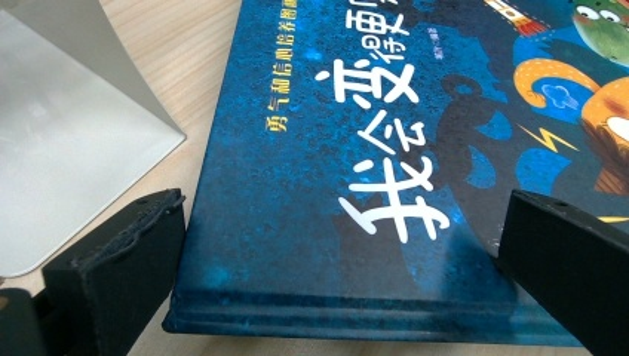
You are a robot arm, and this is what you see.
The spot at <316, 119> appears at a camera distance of 4.2 in.
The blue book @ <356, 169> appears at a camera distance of 3.9 in.
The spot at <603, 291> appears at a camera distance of 2.4 in.
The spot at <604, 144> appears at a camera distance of 4.7 in.
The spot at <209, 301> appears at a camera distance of 3.1 in.
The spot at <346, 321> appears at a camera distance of 3.2 in.
